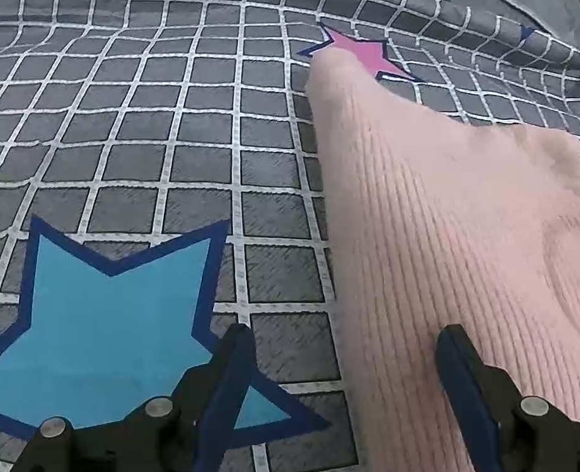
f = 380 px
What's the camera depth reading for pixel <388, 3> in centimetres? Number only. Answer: 36.1
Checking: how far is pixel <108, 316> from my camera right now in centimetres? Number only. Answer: 15.8
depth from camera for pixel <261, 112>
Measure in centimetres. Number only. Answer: 27.2
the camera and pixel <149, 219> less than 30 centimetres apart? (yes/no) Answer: Yes
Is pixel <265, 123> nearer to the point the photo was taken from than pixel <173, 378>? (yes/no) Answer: No
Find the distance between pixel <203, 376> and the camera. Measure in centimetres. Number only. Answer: 9.0
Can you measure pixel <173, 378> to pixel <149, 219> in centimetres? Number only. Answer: 8.6
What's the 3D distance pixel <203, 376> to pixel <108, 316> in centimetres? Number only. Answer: 9.1
